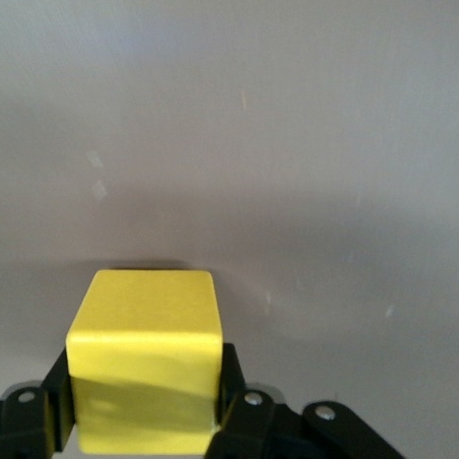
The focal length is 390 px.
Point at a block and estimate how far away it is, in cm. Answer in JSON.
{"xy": [143, 339], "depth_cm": 12.4}
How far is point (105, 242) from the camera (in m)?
0.182
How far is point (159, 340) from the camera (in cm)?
12.4
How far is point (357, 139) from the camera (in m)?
0.171
